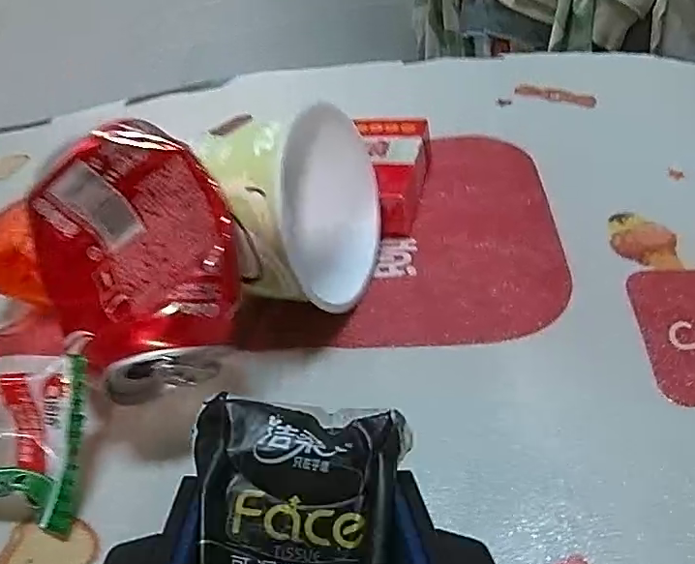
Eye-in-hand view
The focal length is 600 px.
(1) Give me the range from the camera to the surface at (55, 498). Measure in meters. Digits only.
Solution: 0.186
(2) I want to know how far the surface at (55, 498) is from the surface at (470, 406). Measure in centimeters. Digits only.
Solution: 15.4
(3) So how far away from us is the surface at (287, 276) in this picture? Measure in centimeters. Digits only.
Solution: 21.8
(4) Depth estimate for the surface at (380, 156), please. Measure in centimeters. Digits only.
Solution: 31.0
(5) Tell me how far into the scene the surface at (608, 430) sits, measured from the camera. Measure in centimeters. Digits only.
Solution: 18.9
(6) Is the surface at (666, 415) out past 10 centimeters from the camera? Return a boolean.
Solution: True
